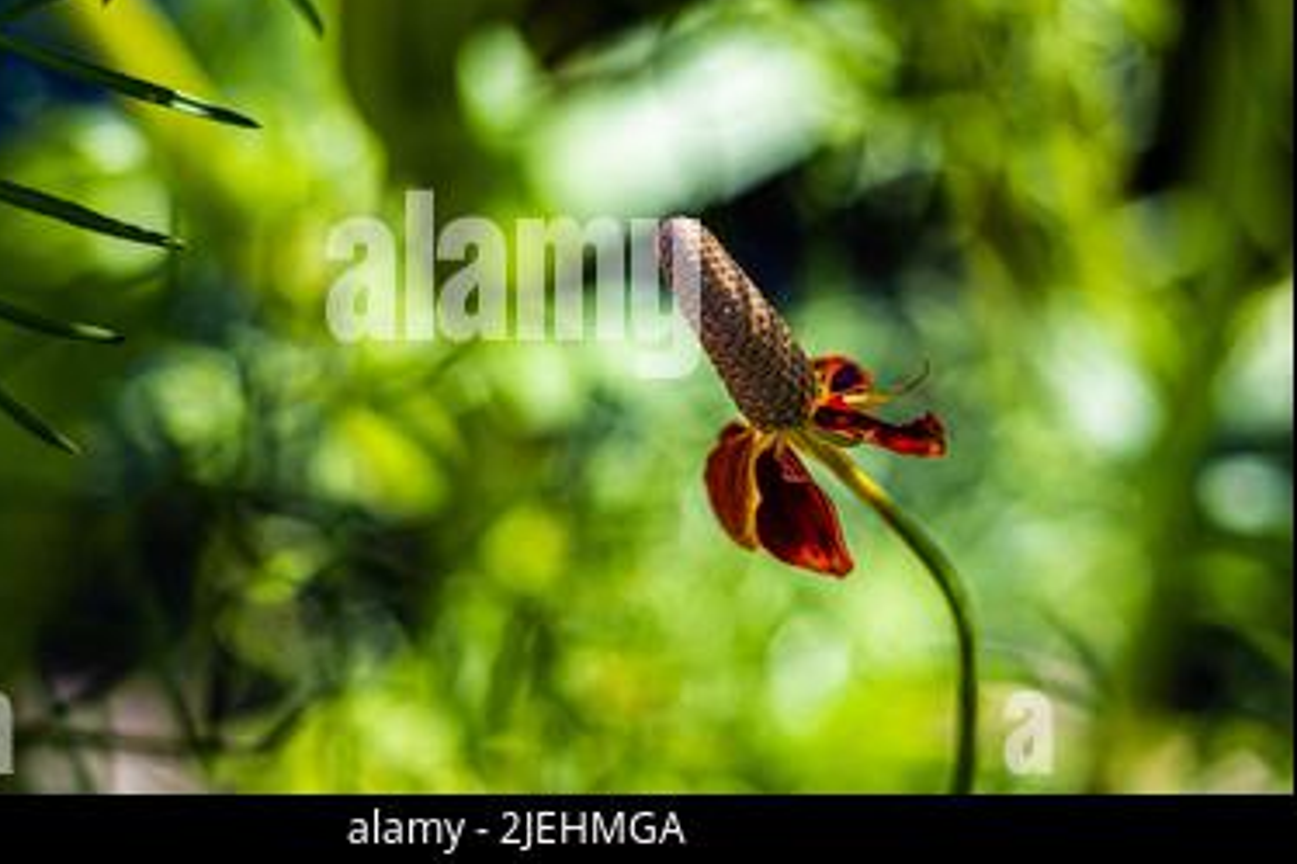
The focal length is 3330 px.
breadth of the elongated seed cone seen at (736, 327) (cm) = 0.9
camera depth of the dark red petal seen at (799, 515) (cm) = 38.6
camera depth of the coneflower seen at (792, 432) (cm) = 38.5
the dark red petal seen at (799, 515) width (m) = 0.009
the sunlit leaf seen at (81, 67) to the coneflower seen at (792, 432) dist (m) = 0.091
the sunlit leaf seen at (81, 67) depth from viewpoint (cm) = 37.2
